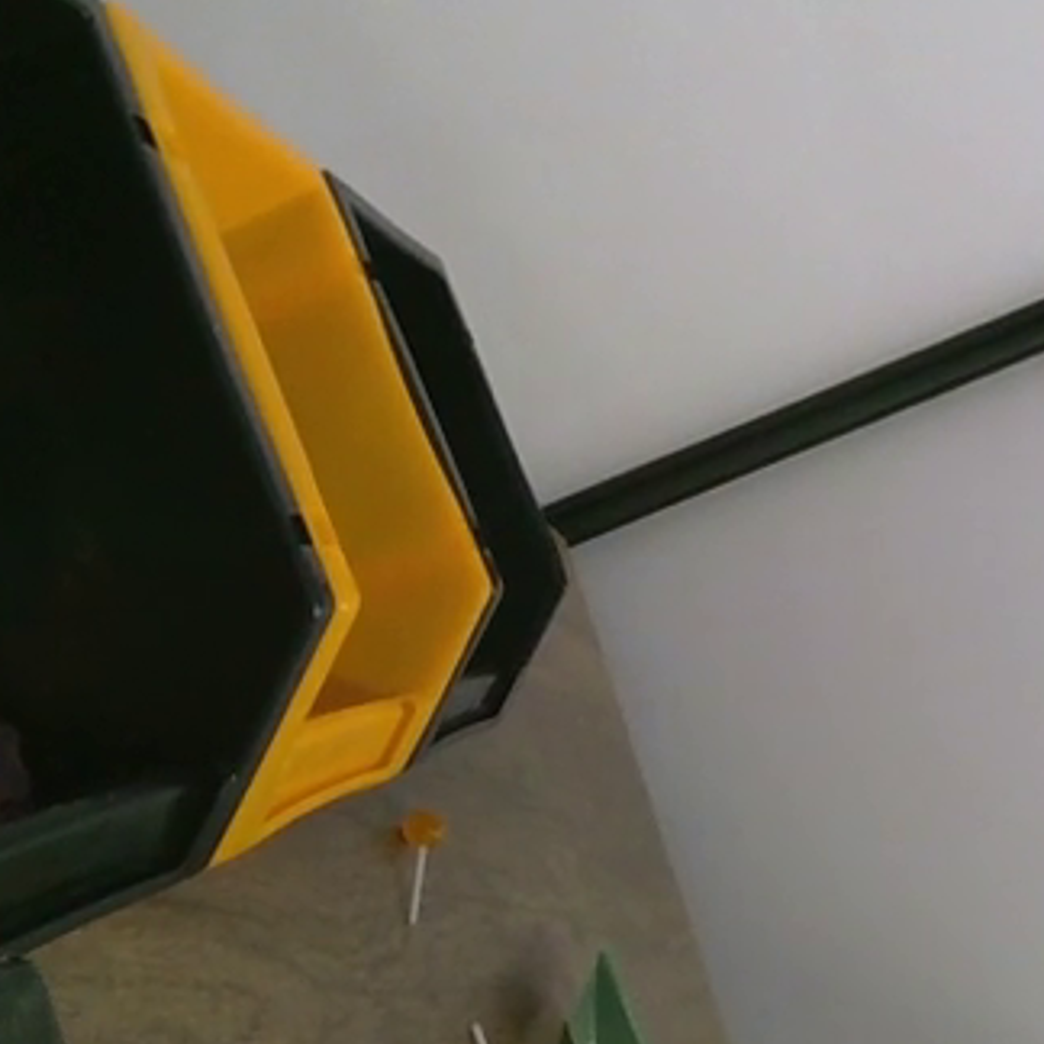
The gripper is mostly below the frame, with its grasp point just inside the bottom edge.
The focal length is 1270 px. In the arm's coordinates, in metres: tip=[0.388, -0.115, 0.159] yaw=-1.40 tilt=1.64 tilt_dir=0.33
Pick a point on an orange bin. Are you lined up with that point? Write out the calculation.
Orange bin: pixel (410, 581)
Spot straight below the gripper: left of the picture
Offset right in the picture ~ 0.011 m
Offset up in the picture ~ 0.277 m
Picture right, in the arm's axes = (cos(yaw), sin(yaw)) = (cos(-1.40), sin(-1.40)) = (0.170, -0.985)
Picture up, in the arm's axes = (-sin(yaw), cos(yaw)) = (0.985, 0.170)
Move = offset right * picture right + offset up * picture up = 0.011 * (0.170, -0.985) + 0.277 * (0.985, 0.170) = (0.275, 0.036) m
Goal = tip + move = (0.388, -0.115) + (0.275, 0.036) = (0.663, -0.079) m
Length of the move = sqrt(0.275**2 + 0.036**2) = 0.277 m
Lined up (within 0.02 m)? 0.277 >= 0.02, so no
